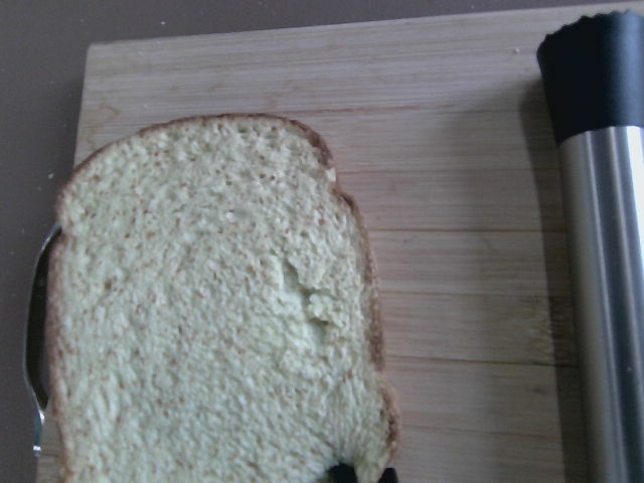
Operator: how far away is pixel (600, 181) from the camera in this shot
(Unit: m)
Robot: Approximately 0.14 m.
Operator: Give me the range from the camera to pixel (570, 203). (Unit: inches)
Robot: About 6 in.
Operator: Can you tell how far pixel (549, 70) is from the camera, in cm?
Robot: Roughly 16 cm.
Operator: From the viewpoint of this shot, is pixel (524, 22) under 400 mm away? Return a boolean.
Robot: True
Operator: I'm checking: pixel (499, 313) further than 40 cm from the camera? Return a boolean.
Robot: False
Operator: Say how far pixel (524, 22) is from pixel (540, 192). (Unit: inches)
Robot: approx 3 in
